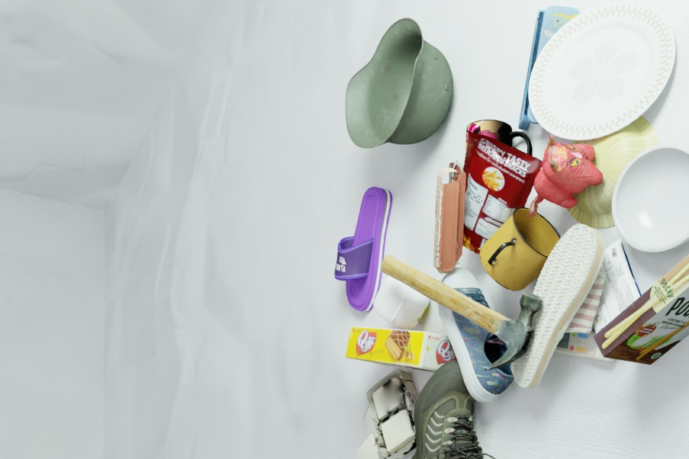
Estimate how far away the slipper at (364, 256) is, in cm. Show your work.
Edge pixels: (373, 186), (355, 310)
True size parallel to the image plane ≈ 26.5 cm
Apparent size = √((373 − 355)² + (310 − 186)²) = 125 px
Focal length ≈ 700 px
Distance from the camera = focal length × true size ÷ apparent size = 700 × 26.5 ÷ 125 = 148.4 cm
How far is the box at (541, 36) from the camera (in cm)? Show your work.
Edge pixels: (564, 6), (519, 127)
True size parallel to the image plane ≈ 22.1 cm
Apparent size = √((564 − 519)² + (127 − 6)²) = 129 px
Distance from the camera = focal length × true size ÷ apparent size = 700 × 22.1 ÷ 129 = 119.9 cm
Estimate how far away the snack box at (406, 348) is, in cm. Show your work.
Edge pixels: (348, 339), (454, 355)
True size parallel to the image plane ≈ 19.3 cm
Apparent size = √((454 − 348)² + (355 − 339)²) = 107 px
Distance from the camera = focal length × true size ÷ apparent size = 700 × 19.3 ÷ 107 = 126.3 cm
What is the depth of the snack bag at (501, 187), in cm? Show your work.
Edge pixels: (478, 120), (478, 252)
True size parallel to the image plane ≈ 21.6 cm
Apparent size = 252 − 120 = 132 px
Distance from the camera = focal length × true size ÷ apparent size = 700 × 21.6 ÷ 132 = 114.5 cm
